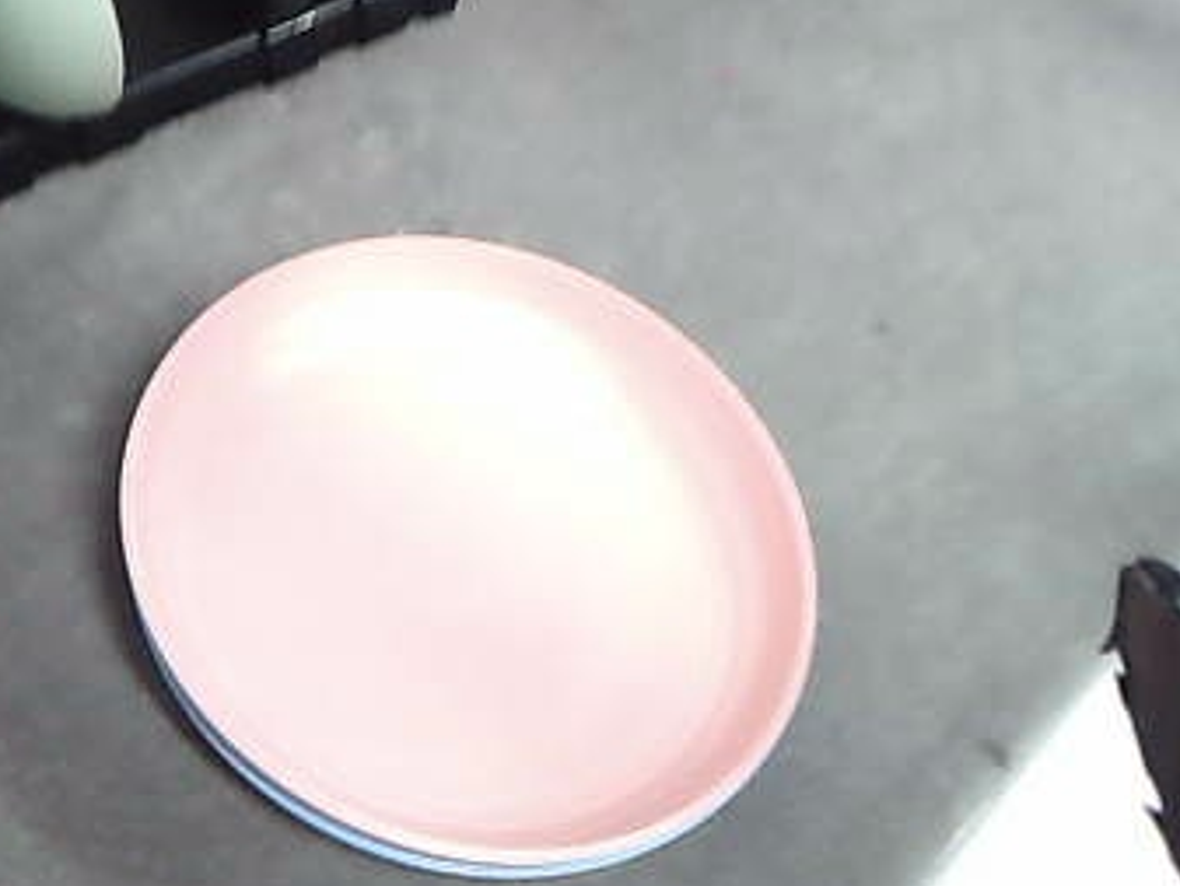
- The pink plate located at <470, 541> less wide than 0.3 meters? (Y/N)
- Y.
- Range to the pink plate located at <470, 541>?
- About 47.1 centimeters.
